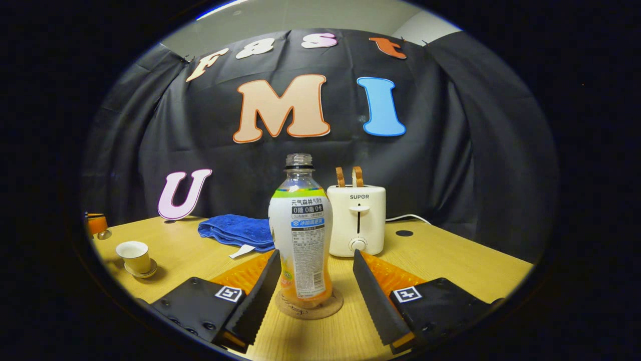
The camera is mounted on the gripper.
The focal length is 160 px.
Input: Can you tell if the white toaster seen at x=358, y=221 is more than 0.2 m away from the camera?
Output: yes
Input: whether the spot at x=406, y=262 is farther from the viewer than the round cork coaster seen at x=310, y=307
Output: yes
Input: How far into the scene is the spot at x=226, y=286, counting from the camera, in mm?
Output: 67 mm
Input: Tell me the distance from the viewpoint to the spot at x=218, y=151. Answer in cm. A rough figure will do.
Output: 64 cm
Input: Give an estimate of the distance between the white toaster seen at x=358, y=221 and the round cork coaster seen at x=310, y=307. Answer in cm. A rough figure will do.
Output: 20 cm
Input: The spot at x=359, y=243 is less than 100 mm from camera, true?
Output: no
